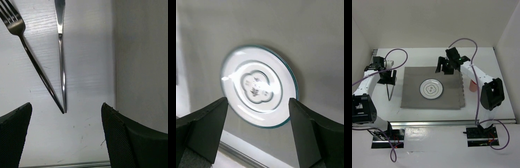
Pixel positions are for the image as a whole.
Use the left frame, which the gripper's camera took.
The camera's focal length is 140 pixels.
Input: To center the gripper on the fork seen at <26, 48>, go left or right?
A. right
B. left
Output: B
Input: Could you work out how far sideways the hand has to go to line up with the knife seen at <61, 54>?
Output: Left by 1.0 centimetres
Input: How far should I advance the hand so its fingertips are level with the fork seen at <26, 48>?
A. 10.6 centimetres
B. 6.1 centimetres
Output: A
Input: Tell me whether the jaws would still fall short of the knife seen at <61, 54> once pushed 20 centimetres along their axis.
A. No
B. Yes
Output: A
